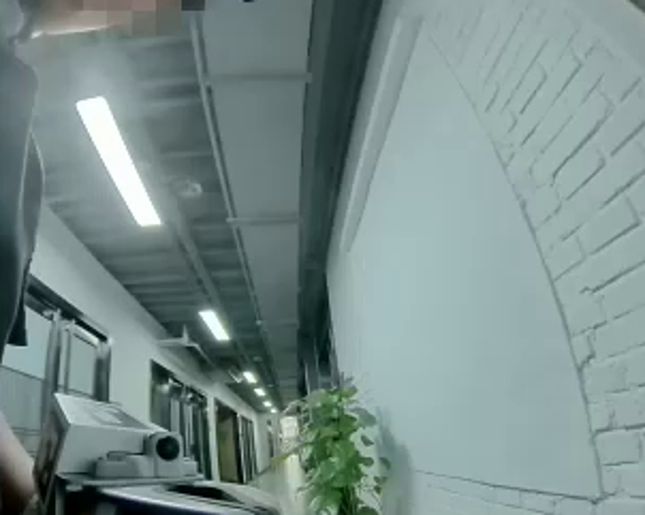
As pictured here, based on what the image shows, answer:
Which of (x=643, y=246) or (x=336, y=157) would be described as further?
(x=336, y=157)

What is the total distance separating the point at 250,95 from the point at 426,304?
1561 mm

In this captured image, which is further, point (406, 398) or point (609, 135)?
point (406, 398)

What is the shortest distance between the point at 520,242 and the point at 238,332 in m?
5.102

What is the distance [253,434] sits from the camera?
15.686 ft

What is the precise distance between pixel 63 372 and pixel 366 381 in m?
2.725

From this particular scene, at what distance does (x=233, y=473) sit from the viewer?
14.277ft

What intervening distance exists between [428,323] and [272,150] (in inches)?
64.30

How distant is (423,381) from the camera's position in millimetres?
1194

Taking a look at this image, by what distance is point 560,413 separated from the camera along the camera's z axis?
50.4cm

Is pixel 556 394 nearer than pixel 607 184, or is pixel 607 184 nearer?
pixel 607 184

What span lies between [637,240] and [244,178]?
2.352 meters

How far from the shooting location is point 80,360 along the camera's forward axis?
8.971 feet

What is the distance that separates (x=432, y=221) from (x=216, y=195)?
2.228 meters

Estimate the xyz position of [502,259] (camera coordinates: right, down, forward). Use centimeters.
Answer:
(45.1, -1.6, 75.9)

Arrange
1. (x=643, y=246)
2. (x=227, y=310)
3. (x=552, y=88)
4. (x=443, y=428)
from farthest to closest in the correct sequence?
(x=227, y=310) > (x=443, y=428) > (x=552, y=88) > (x=643, y=246)

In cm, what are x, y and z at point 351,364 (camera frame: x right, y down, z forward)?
(23.0, 86.9, 255.4)

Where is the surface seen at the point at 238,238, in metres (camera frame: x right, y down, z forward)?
(-0.747, -0.185, 2.966)

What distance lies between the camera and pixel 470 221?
917 mm

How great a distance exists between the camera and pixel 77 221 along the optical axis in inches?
113.65

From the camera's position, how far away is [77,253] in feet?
9.974

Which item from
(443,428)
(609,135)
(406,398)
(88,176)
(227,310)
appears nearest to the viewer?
(609,135)

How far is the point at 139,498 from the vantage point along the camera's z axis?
0.362ft
